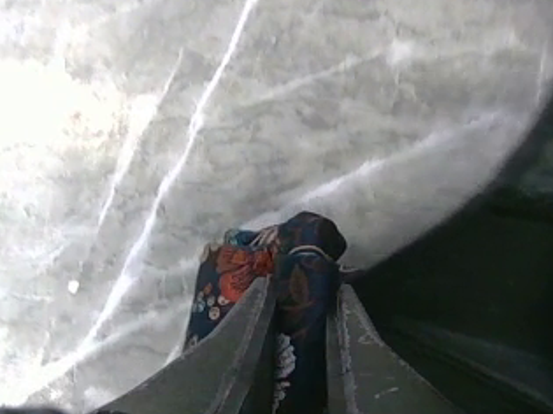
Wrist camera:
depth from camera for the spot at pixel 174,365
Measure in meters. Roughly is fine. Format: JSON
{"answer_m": 0.10}
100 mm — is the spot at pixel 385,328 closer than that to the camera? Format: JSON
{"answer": false}
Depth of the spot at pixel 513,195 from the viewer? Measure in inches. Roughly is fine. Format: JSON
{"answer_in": 5}
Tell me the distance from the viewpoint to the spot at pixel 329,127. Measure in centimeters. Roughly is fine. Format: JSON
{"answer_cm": 19}
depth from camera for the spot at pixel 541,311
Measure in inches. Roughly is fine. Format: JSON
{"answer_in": 5}
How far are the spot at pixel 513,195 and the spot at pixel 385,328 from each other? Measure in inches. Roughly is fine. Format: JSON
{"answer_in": 2}
